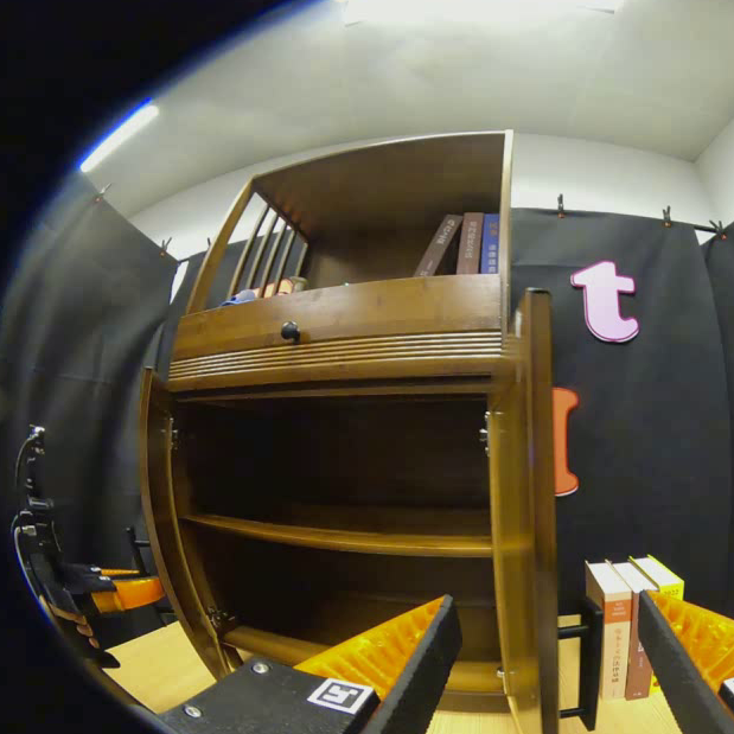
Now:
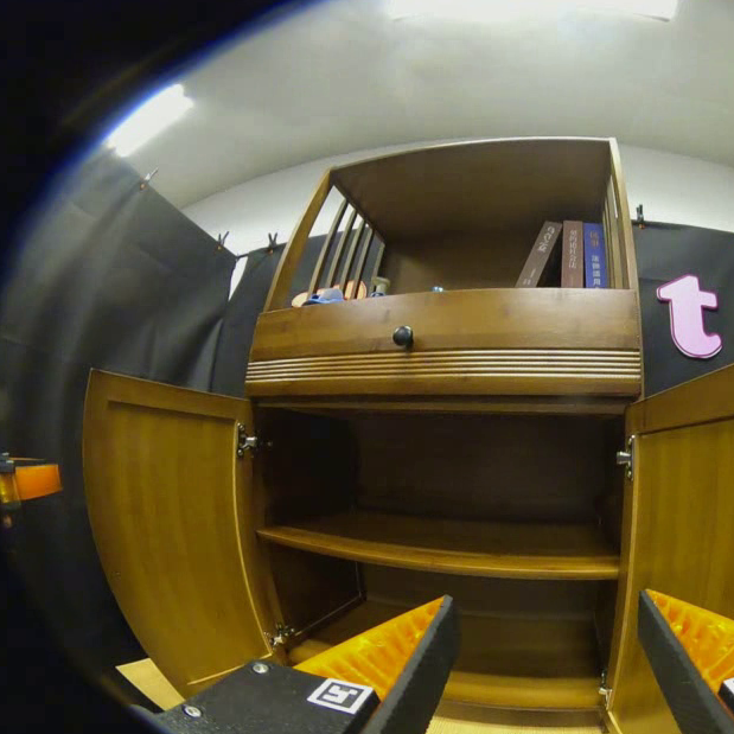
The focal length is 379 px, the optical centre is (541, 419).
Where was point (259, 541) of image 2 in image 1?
[187, 527]
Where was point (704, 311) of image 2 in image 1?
[621, 295]
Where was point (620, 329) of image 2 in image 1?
[483, 311]
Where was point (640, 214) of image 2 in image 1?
[561, 203]
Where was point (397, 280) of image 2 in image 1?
[316, 278]
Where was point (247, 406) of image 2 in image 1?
[171, 402]
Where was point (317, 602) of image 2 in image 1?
[248, 589]
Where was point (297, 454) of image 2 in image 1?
[219, 446]
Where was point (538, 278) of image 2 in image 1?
[435, 268]
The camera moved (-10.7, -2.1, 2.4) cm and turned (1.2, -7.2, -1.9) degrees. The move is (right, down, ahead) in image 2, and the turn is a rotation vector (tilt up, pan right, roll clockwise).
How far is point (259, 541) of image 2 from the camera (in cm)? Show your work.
Same point in image 1: (187, 527)
Lens distortion: too large to triangulate
Depth by eye ≈ 45.7 cm
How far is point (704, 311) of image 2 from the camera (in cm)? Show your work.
Same point in image 1: (621, 295)
Lens distortion: too large to triangulate
Depth by eye ≈ 104.6 cm
